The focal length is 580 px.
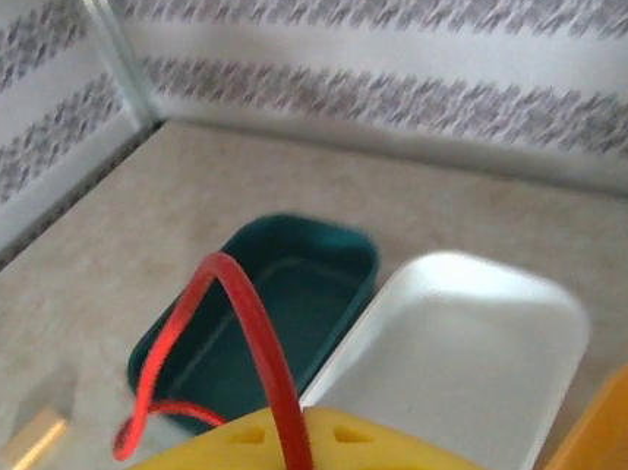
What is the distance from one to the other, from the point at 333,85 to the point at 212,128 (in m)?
0.250

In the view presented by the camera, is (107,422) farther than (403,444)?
Yes

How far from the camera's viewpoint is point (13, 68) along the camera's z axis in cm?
76.9

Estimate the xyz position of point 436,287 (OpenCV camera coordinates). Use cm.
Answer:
(11.6, 4.9, 55.2)

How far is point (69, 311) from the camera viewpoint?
0.664 m

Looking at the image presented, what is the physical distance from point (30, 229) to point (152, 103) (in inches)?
11.35

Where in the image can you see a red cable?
[258,346]

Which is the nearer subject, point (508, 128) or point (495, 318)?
point (495, 318)

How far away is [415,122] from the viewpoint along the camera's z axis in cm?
72.0

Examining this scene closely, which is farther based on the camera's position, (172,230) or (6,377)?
(172,230)

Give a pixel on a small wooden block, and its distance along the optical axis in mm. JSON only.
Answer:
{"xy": [34, 439], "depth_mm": 529}

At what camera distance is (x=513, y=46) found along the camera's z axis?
0.591 meters

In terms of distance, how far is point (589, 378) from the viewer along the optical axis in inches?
19.03

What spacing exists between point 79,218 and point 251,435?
0.783 metres

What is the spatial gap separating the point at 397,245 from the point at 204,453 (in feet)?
1.875

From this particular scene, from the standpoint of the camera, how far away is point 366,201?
2.295ft

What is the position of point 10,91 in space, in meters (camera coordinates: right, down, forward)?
(-0.421, -0.199, 0.773)

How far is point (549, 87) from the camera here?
0.601 meters

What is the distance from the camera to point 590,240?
1.922 feet
